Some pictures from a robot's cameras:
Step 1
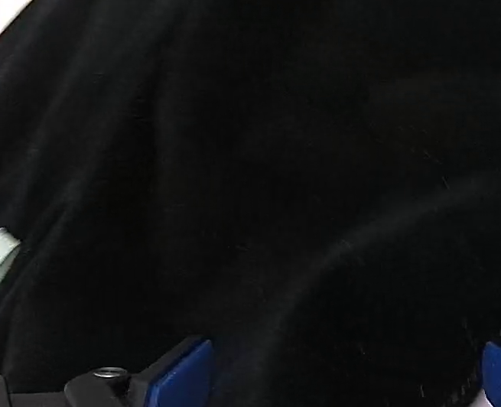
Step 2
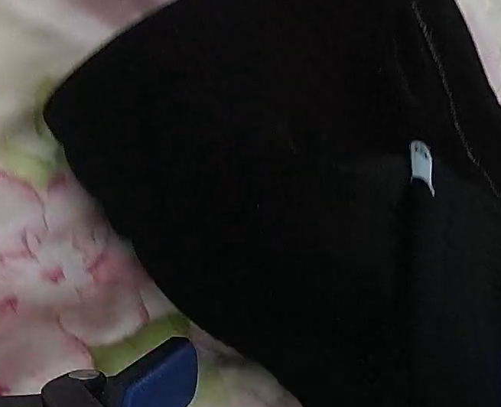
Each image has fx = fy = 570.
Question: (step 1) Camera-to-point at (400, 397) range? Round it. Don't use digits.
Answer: Eighteen centimetres

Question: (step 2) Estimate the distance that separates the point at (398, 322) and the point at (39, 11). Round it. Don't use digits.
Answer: Sixteen centimetres

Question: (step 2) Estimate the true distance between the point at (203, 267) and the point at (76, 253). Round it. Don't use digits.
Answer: Four centimetres

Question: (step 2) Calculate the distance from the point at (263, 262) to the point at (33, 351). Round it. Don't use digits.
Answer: Seven centimetres

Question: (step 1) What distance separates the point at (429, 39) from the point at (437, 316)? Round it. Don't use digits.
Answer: Fourteen centimetres

